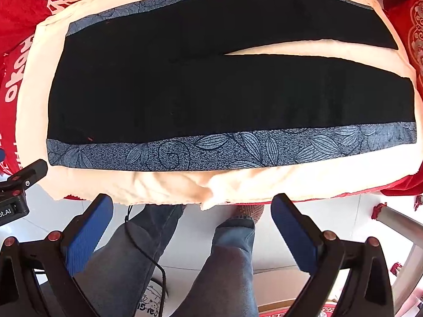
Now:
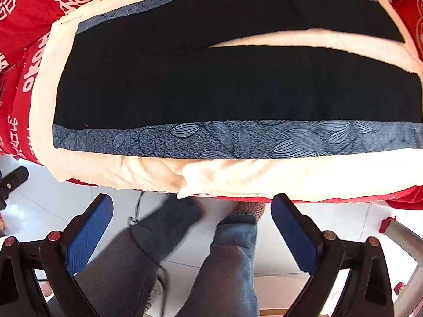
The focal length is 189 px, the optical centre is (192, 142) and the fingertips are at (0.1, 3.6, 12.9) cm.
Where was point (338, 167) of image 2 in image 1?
[349, 166]
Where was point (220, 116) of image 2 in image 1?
[247, 126]
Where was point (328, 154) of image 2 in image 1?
[341, 156]
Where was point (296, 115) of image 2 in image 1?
[316, 123]
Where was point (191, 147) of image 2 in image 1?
[218, 159]
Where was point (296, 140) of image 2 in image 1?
[316, 145]
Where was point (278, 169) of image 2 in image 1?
[299, 173]
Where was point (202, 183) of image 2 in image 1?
[227, 193]
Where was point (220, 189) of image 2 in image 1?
[244, 197]
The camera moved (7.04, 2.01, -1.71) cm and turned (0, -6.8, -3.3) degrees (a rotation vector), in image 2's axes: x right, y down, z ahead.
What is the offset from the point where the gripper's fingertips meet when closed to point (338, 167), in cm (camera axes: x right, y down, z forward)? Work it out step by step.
In image 1: (349, 166)
Lens distortion: too large to triangulate
Estimated depth: about 22.6 cm
Right of the camera: about 22.7 cm
Down from the camera: about 3.8 cm
Offset = (right, down, depth) - fingertips = (22.7, 3.8, 22.6) - (0.1, 3.6, 12.9) = (22.6, 0.2, 9.7) cm
If I closed now, would that point be between the fingertips? no
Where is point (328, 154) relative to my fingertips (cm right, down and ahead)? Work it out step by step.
In image 1: (341, 156)
Lens distortion: too large to triangulate
Estimated depth: about 22.4 cm
Right of the camera: about 19.9 cm
Down from the camera: about 1.8 cm
Offset = (right, down, depth) - fingertips = (19.9, 1.8, 22.4) - (0.1, 3.6, 12.9) = (19.8, -1.8, 9.5) cm
If I closed now, would that point be between the fingertips? no
